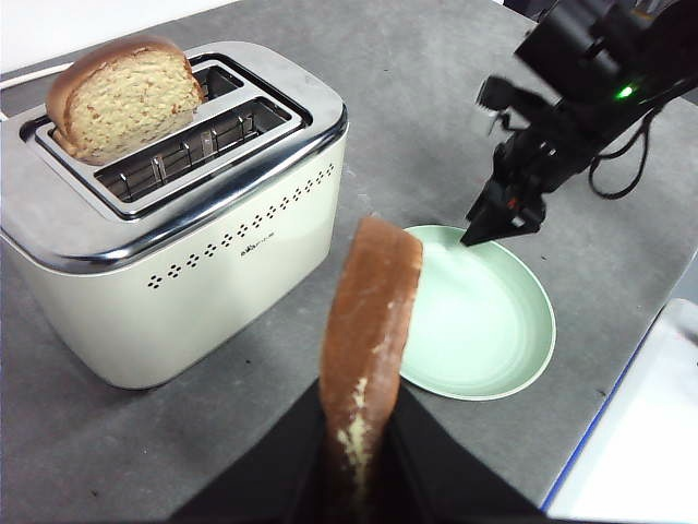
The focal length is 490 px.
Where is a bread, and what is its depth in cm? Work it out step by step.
Location: (132, 92)
Endpoints: (56, 127), (189, 64)
Size in pixels = sqrt((189 - 56)**2 + (127 - 64)**2) = 147 px
Actual size ~ 10.0 cm
Distance = focal length * actual size / size in pixels = 490 * 10.0 / 147 = 33.3 cm
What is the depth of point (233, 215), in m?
0.326
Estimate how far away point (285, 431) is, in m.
0.090
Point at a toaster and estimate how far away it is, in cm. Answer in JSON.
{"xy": [148, 253], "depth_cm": 29.1}
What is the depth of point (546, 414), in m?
0.454
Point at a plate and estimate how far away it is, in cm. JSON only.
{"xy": [481, 338], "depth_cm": 49.2}
